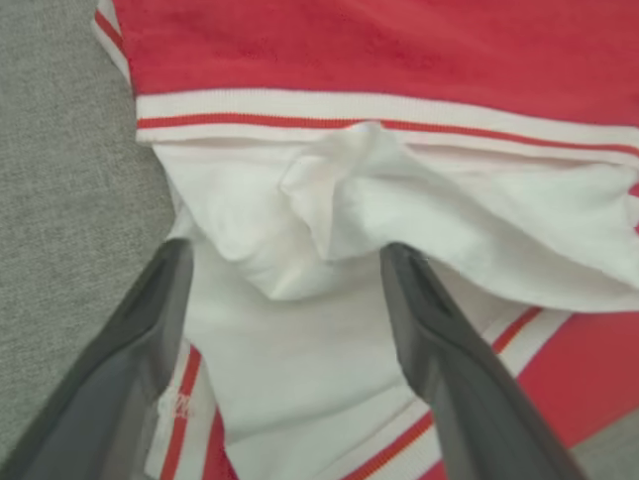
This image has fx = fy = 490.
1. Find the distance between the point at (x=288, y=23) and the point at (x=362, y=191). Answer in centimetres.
7.1cm
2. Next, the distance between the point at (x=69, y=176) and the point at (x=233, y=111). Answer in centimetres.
~6.0cm
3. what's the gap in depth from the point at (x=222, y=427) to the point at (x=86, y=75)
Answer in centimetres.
Just about 2.8cm.
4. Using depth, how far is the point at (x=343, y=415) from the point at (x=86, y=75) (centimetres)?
14.6cm or so.
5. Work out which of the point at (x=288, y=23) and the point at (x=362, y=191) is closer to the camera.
The point at (x=362, y=191), it seems.
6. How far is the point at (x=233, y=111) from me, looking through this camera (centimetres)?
About 15.3cm.
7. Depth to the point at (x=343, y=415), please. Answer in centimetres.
It's about 14.5cm away.
